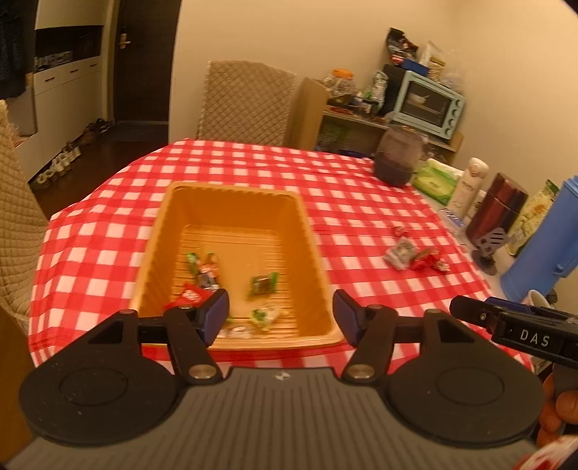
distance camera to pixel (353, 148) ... 161 centimetres.
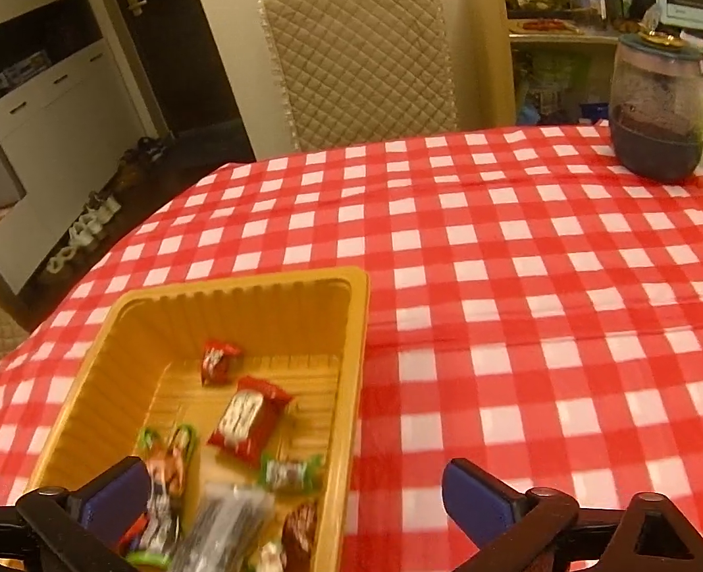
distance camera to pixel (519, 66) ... 126 centimetres.
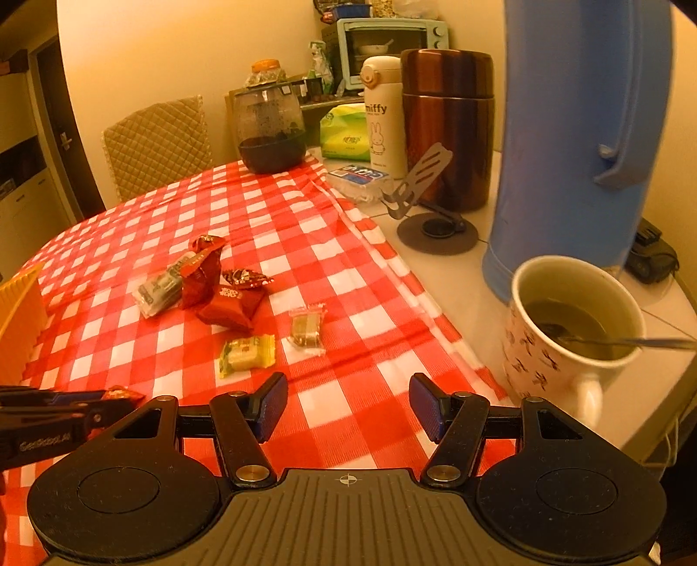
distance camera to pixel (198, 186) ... 55 centimetres.
